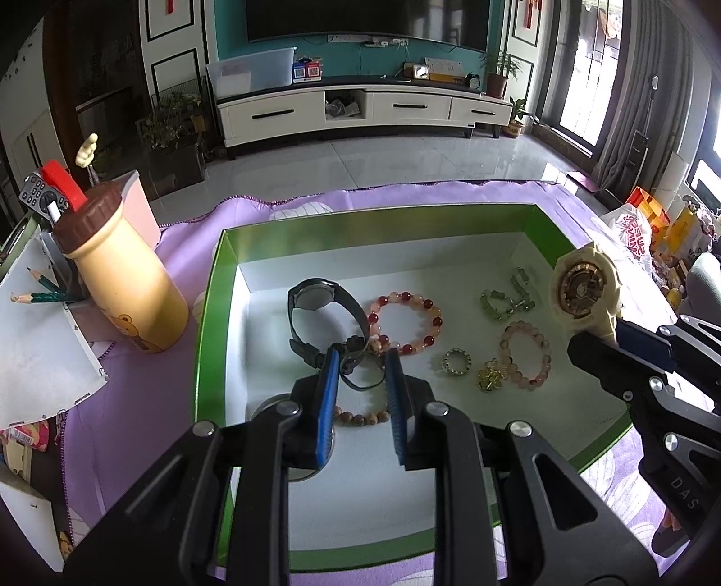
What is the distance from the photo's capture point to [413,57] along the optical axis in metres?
1.414

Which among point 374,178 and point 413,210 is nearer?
point 413,210

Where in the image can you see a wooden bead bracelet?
(361, 419)

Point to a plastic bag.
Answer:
(631,235)

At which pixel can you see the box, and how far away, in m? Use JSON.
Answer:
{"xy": [383, 217], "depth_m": 0.201}

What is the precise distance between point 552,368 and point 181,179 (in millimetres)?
1647

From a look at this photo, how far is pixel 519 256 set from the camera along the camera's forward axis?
252 mm

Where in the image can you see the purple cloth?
(135, 406)

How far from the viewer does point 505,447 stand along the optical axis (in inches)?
2.48

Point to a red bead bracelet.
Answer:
[437, 321]

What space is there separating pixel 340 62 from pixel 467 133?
1.035 meters

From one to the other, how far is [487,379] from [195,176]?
61.91 inches

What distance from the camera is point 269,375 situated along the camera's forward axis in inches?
7.26

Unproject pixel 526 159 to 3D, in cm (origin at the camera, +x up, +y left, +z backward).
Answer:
(94.0, -123.2, -163.7)

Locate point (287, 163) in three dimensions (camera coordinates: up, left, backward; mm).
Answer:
(656, 394, -1354)

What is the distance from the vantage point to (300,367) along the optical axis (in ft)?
0.624

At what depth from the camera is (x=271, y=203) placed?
32.2cm

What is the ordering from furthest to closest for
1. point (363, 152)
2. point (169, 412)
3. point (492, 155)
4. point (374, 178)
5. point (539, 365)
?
point (492, 155)
point (363, 152)
point (374, 178)
point (539, 365)
point (169, 412)

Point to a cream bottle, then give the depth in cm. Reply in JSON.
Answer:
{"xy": [131, 289], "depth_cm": 14.8}

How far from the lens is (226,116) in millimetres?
1176

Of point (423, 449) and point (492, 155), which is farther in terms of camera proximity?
point (492, 155)

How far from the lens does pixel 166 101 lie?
1.029 metres

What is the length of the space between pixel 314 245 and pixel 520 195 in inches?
13.75
